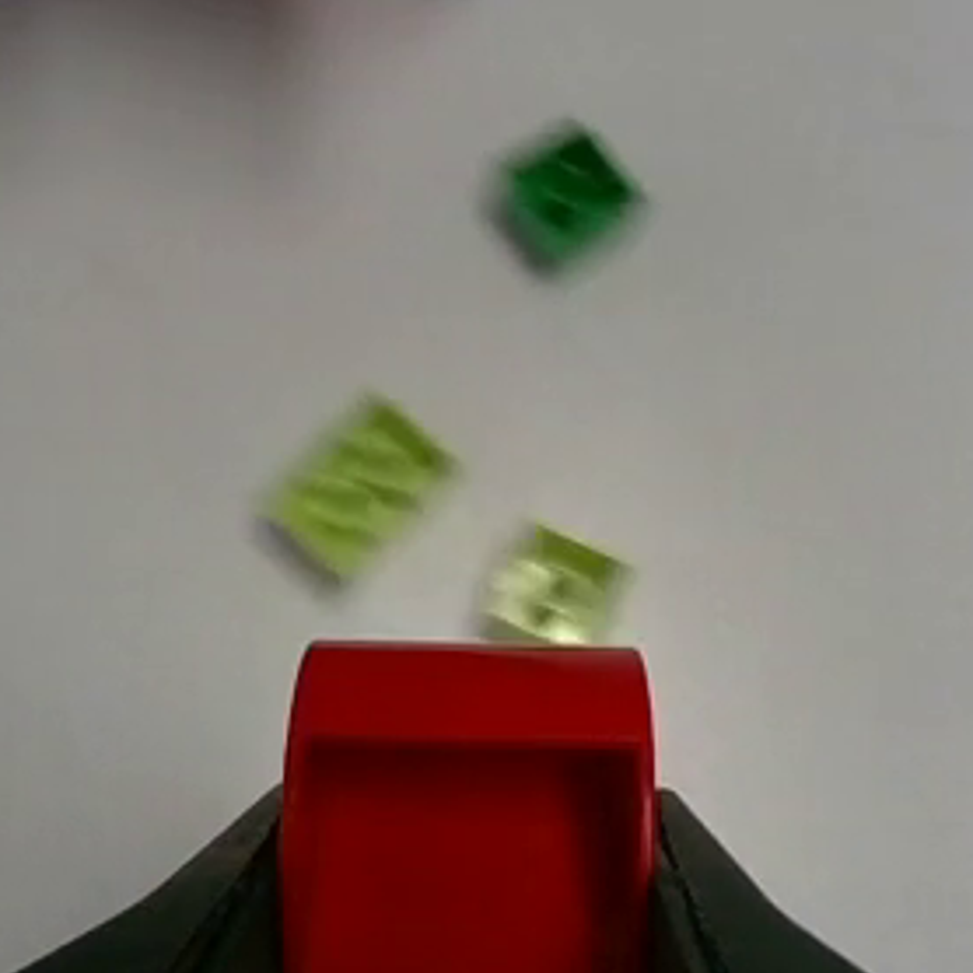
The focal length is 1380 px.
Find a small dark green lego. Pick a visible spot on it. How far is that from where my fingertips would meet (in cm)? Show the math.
Where the fingertips would meet: pixel (478, 824), depth ≈ 14.9 cm
Small dark green lego: pixel (572, 197), depth ≈ 42.4 cm
Ahead = object depth − fingertip depth = 42.4 − 14.9 = 27.5 cm
Right of the fingertips ≈ 1.7 cm
Down from the fingertips ≈ -16.3 cm
Total distance = √(ahead² + right² + down²) = √(27.5² + 1.7² + (-16.3)²) = 32.0 cm
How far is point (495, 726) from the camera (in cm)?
12.1
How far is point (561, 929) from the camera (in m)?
0.12
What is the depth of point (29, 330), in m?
0.40
